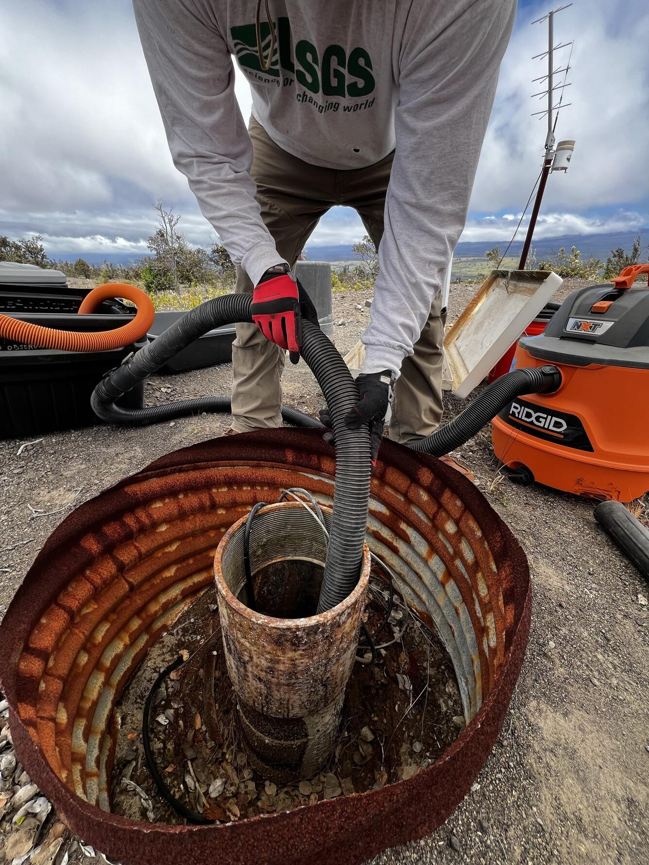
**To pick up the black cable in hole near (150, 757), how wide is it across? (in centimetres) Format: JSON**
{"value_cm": 1.3}

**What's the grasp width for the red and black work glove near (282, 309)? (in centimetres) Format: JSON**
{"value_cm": 11.7}

